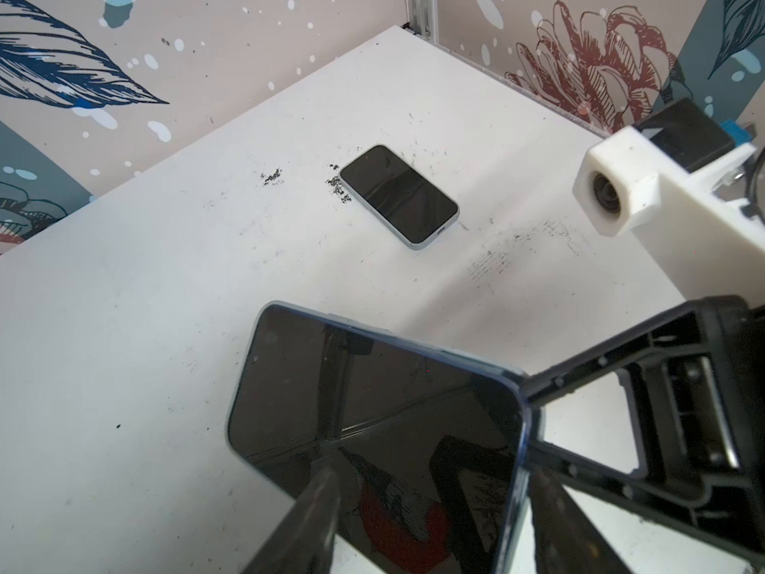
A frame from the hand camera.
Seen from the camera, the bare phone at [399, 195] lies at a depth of 39.2 cm.
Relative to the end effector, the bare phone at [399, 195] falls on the left.
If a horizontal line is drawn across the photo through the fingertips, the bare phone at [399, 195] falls above it.
